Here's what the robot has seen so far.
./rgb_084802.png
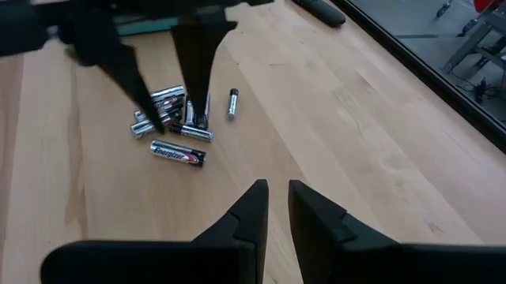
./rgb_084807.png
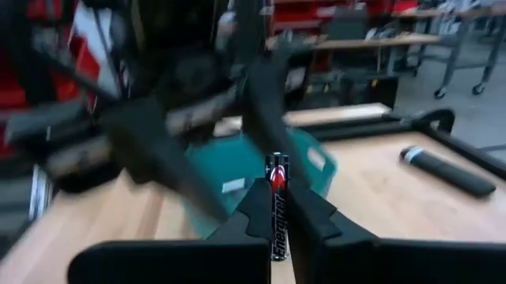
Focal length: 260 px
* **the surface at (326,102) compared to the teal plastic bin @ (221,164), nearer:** The teal plastic bin @ (221,164).
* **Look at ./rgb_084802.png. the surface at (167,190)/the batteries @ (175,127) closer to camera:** The surface at (167,190).
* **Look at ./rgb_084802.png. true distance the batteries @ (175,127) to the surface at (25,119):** 0.13 metres.
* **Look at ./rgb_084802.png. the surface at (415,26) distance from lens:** 3.16 metres.
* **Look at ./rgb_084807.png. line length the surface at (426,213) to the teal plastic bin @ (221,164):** 0.31 metres.
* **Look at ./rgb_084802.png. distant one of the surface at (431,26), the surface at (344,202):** The surface at (431,26).
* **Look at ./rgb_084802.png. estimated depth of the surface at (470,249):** 0.03 metres.
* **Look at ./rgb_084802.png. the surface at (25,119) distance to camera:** 0.23 metres.
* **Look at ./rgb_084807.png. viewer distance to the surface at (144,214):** 0.38 metres.
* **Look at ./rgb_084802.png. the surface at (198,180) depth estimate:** 0.23 metres.
